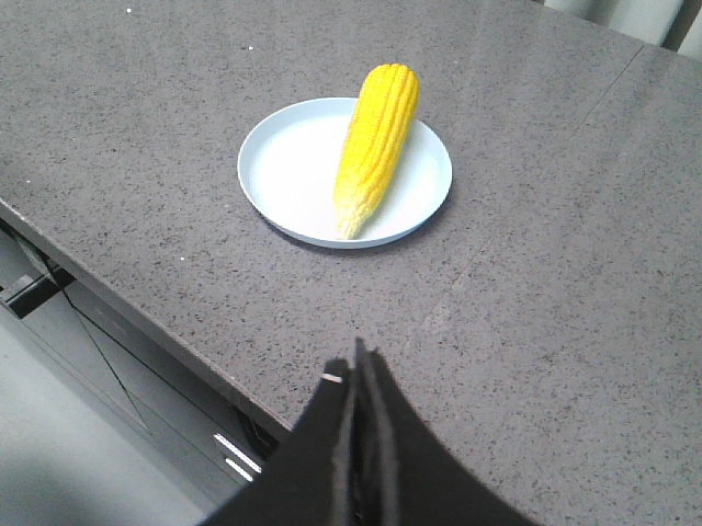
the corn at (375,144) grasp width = 4.8 centimetres
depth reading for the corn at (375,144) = 44.2 centimetres
